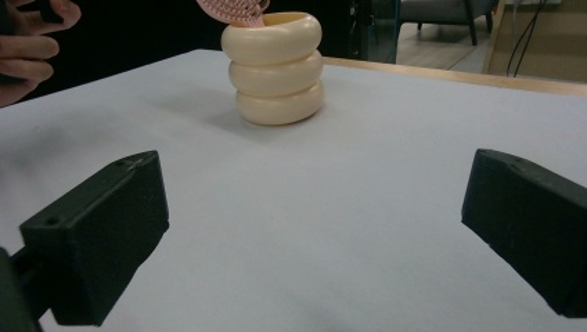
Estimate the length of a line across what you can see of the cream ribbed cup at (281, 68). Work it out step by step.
True size ≈ 9.5 cm
Edge pixels: (228, 71), (321, 67)
Size in the image = sqrt((321 - 228)^2 + (71 - 67)^2) = 93 px
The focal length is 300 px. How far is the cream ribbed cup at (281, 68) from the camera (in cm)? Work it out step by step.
Depth = focal length * true size / size in the image = 300 * 9.5 / 93 = 30.6 cm
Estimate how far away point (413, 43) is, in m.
3.189
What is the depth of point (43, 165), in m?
0.310
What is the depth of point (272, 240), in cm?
19.3
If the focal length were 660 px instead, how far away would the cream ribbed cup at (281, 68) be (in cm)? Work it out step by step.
Depth = focal length * true size / size in the image = 660 * 9.5 / 93 = 67.4 cm
